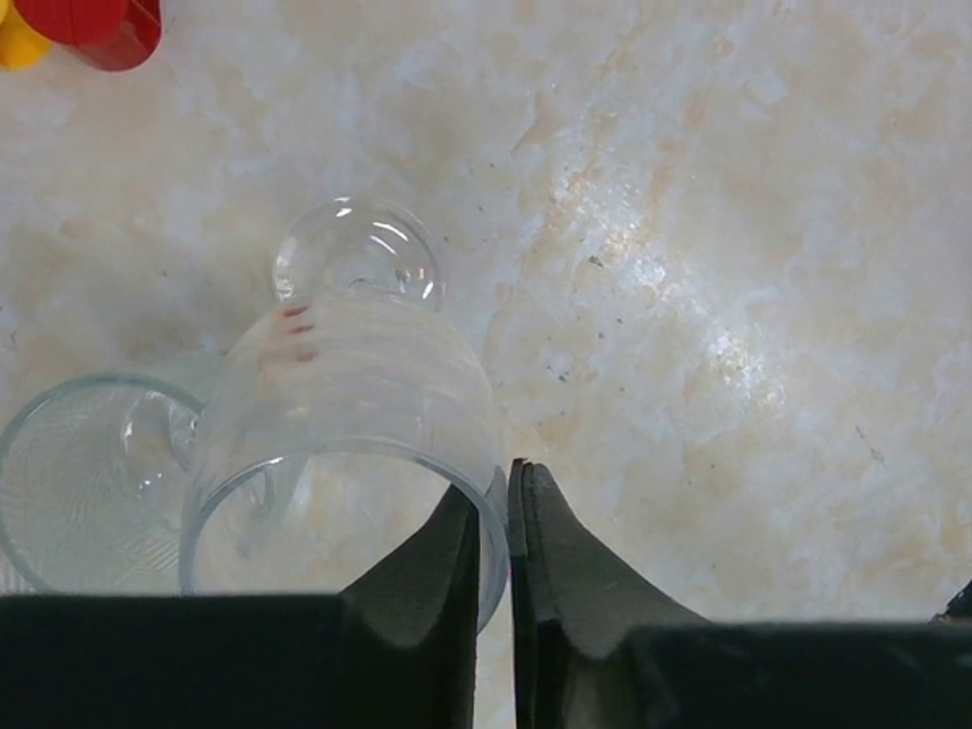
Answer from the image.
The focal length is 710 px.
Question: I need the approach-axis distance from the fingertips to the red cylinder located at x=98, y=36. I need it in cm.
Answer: 16.7cm.

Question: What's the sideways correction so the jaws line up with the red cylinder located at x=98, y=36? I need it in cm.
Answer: Left 14.1cm.

